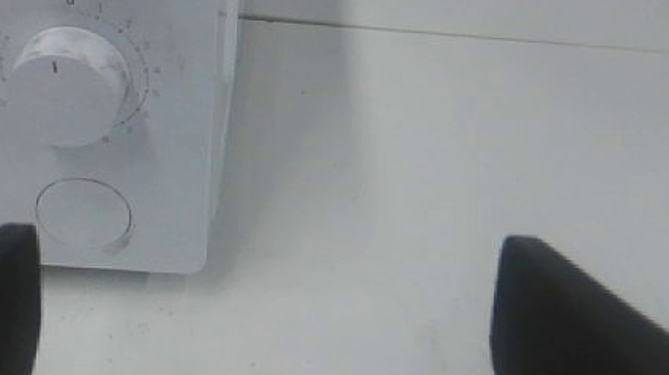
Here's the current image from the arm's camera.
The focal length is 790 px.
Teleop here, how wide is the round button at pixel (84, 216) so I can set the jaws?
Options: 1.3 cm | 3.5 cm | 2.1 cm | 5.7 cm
3.5 cm

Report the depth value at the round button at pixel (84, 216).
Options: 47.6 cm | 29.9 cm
29.9 cm

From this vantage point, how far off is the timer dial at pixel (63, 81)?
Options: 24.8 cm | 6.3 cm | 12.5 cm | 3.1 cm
24.8 cm

